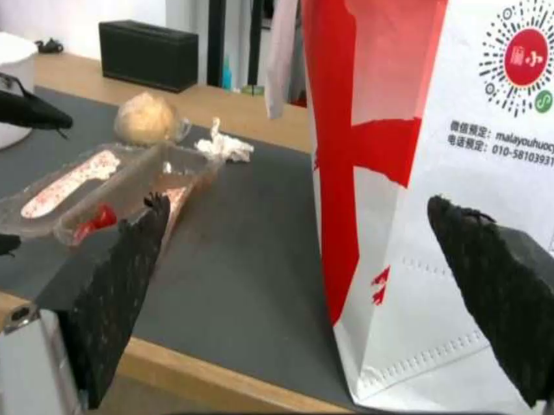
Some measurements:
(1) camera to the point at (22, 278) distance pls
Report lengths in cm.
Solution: Approximately 28.3 centimetres.
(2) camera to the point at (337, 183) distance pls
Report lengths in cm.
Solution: 23.1 centimetres.
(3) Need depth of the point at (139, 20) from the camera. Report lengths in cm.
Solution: The point at (139, 20) sits about 84.6 centimetres away.
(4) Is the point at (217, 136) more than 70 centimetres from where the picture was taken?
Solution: nope
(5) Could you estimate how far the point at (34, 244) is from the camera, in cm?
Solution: 31.5 centimetres.
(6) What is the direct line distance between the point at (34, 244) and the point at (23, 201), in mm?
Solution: approx 63 millimetres
